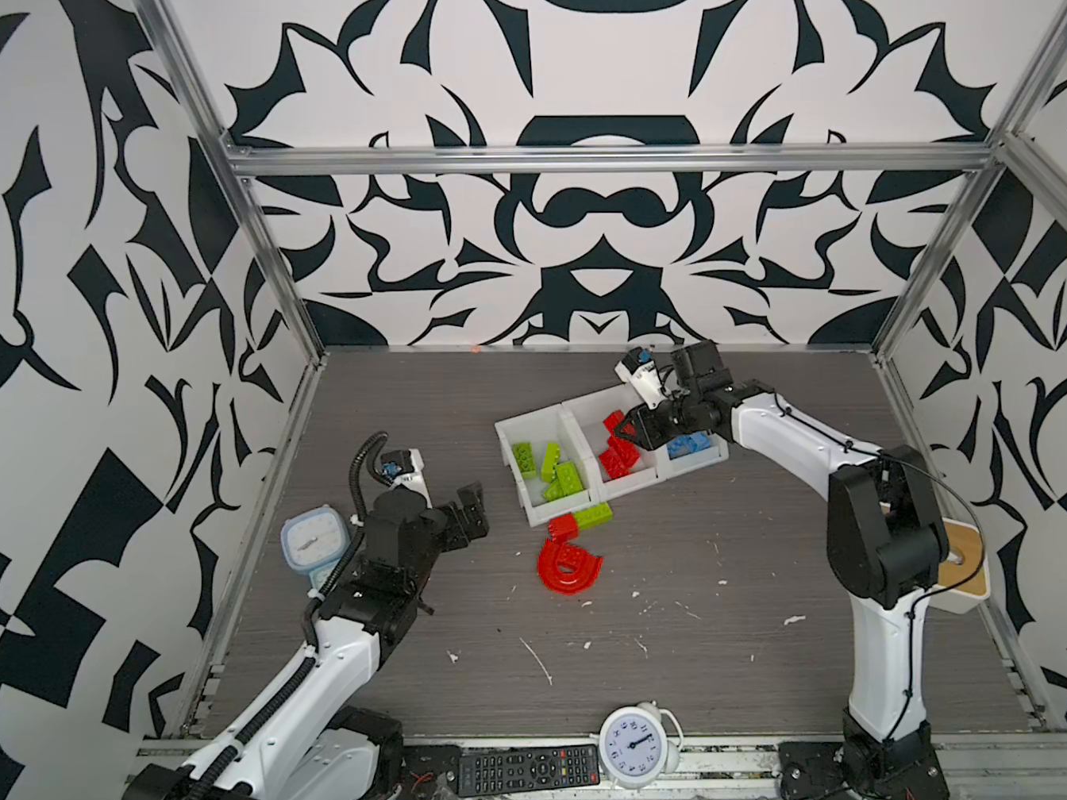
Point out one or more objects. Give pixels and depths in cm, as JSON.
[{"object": "lone green lego brick", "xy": [523, 451], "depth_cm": 104.4}, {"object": "black remote control", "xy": [480, 771], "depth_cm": 74.2}, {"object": "white analog clock", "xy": [639, 744], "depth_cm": 75.6}]
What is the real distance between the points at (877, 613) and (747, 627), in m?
0.32
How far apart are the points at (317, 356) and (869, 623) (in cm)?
111.5
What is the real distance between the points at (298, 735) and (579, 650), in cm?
45.3
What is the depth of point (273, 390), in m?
1.14
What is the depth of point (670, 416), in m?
0.86
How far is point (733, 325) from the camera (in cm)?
125.4
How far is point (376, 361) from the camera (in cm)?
124.0
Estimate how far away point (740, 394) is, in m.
0.74
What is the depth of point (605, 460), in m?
1.03
